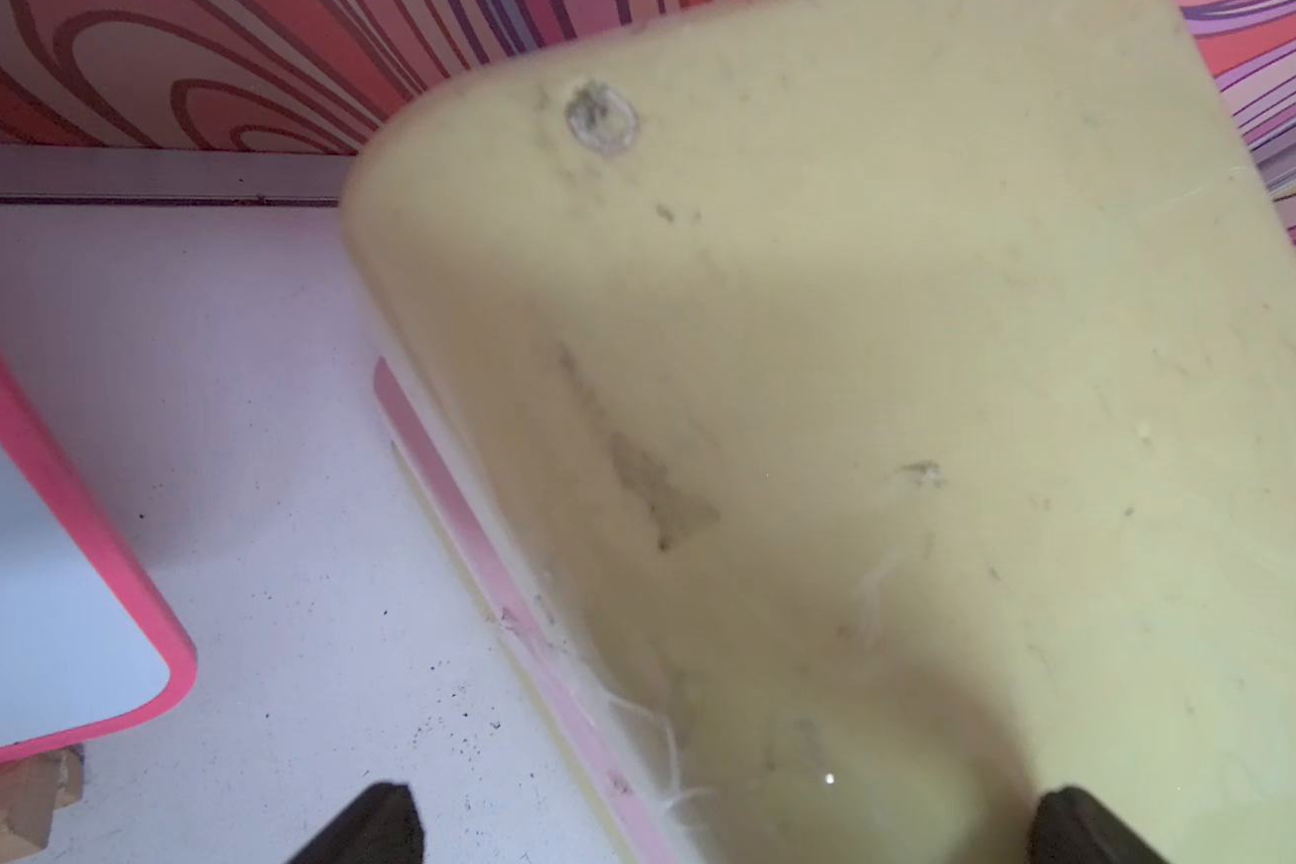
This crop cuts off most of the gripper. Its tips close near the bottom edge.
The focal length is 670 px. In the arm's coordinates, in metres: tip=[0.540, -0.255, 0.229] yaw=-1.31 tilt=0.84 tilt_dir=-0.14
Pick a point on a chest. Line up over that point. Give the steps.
Chest: at (919, 380)
Spot straight below the gripper: (739, 826)
Offset right in the image ≈ 0.022 m
Offset up in the image ≈ 0.060 m
Image right, in the arm's axes = (cos(yaw), sin(yaw)) = (cos(-1.31), sin(-1.31)) = (0.258, -0.966)
Image up, in the arm's axes = (-sin(yaw), cos(yaw)) = (0.966, 0.258)
Move = offset right × image right + offset up × image up = 0.022 × (0.258, -0.966) + 0.060 × (0.966, 0.258) = (0.064, -0.006) m
New position = tip + move = (0.540, -0.255) + (0.064, -0.006) = (0.604, -0.261) m
Length of the move = √(0.064² + (-0.006)²) = 0.064 m
Lined up before the move (within 0.02 m)? 0.064 ≥ 0.02, so no
